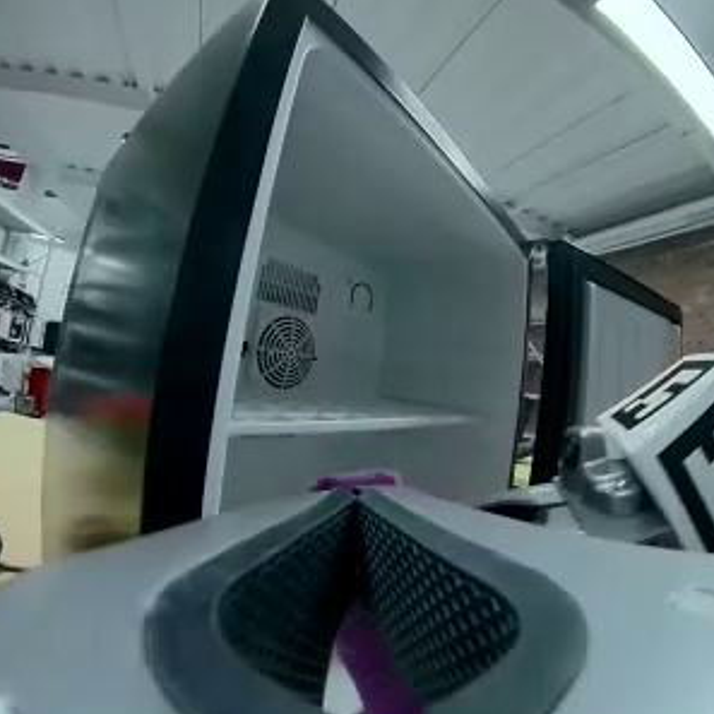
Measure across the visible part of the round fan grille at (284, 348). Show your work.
True size ≈ 7.8 cm
Edge pixels: (284, 316), (284, 388)
Size in the image = 388 − 316 = 72 px
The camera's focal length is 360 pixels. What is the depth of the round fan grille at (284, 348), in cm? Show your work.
Distance from the camera = focal length × true size / size in the image = 360 × 7.8 / 72 = 39.0 cm
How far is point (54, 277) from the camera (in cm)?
352.7
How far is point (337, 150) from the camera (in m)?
0.24
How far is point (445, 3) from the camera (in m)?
1.45
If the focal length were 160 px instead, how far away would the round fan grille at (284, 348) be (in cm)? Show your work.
Distance from the camera = focal length × true size / size in the image = 160 × 7.8 / 72 = 17.3 cm
